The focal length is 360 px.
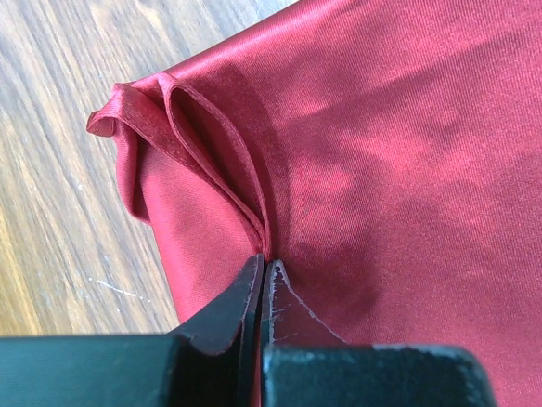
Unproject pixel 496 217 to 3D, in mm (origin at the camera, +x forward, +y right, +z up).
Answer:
(113, 73, -5)

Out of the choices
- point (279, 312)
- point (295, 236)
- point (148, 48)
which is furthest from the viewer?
point (148, 48)

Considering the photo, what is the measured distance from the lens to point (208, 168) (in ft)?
0.454

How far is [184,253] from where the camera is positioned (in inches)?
6.11

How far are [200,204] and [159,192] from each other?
0.019 m

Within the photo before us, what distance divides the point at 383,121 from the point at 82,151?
0.154 metres

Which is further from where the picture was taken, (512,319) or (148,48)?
(148,48)

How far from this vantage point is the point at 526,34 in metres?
0.100

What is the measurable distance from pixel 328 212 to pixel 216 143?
0.050 metres

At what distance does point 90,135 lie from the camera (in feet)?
0.616

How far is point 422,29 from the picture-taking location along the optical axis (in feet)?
0.357

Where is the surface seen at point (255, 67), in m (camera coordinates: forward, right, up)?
(0.131, -0.005, 0.049)

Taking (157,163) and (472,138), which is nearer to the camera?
(472,138)

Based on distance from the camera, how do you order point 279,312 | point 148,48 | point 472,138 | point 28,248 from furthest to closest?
point 28,248 > point 148,48 > point 472,138 > point 279,312

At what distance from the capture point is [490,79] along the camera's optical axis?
0.347ft

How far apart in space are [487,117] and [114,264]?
0.184 metres

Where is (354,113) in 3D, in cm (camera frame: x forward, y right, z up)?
(12.4, 2.9, 3.1)

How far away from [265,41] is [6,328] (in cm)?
25.8

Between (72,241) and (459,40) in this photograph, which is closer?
(459,40)

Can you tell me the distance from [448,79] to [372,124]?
0.088ft

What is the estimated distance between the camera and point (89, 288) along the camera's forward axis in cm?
20.8

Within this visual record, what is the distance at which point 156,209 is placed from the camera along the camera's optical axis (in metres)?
0.155

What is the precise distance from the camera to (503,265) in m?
0.115
